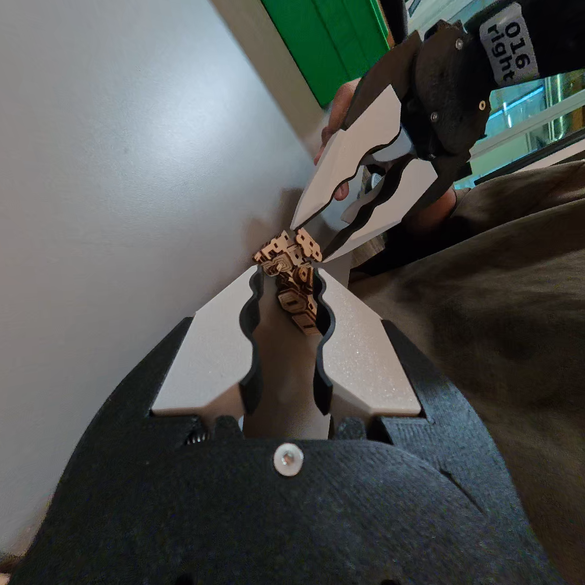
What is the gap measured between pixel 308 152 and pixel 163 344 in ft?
0.932

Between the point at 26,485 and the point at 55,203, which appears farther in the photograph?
the point at 55,203

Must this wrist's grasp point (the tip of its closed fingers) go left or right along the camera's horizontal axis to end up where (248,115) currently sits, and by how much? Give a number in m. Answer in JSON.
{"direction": "left", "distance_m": 0.038}

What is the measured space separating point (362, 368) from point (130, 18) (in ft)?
0.752

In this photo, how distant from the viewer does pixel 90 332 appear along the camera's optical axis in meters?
0.093

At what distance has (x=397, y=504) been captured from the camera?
0.145 feet

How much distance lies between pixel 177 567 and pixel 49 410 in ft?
0.243

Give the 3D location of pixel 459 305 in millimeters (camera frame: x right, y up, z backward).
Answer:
(170, -13, -249)

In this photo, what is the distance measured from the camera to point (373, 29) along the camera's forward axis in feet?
0.939

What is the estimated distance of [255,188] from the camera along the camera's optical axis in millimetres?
194

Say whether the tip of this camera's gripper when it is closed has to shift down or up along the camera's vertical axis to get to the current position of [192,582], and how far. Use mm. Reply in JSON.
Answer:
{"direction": "down", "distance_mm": 61}

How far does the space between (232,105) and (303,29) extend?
0.214 m

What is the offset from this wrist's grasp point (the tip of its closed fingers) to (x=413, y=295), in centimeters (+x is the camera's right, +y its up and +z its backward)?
(14.3, -1.7, -13.9)

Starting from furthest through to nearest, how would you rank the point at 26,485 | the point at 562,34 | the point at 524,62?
1. the point at 524,62
2. the point at 562,34
3. the point at 26,485

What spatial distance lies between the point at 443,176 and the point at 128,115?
0.200 metres

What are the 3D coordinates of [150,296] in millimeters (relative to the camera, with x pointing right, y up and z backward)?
(-65, -2, -112)

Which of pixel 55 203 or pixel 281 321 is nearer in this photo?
pixel 55 203

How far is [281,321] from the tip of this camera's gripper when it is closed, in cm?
4.3

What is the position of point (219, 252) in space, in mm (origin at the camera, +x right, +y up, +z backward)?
(-45, 25, -150)

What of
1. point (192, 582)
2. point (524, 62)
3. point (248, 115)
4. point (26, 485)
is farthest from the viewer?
point (248, 115)

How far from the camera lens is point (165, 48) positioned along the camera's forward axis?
0.159m

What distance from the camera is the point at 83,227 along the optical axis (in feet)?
0.327

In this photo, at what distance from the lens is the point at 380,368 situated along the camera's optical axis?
75 millimetres

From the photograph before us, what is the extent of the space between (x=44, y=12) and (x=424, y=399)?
21.6cm

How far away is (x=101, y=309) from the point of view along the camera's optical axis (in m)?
0.097

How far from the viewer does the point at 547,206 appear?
0.275m

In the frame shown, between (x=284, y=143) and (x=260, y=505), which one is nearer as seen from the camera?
(x=260, y=505)
